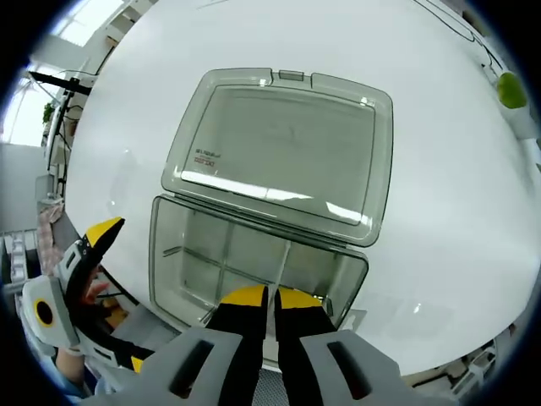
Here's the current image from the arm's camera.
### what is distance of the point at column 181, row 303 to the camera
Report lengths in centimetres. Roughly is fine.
around 18 cm

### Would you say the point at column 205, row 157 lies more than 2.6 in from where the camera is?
yes

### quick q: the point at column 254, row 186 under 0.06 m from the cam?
no

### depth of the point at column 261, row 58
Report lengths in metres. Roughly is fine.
around 0.15 m

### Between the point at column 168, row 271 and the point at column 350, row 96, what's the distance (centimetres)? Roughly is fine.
around 23 cm

